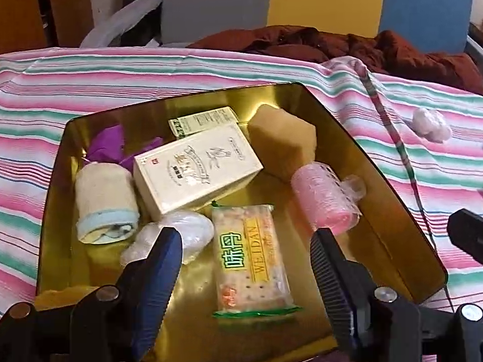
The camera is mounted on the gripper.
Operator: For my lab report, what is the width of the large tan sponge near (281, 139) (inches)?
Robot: My estimate is 2.8 inches.
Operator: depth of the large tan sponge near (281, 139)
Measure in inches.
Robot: It's 11.0 inches away.
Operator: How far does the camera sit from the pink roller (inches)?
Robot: About 9.8 inches from the camera.
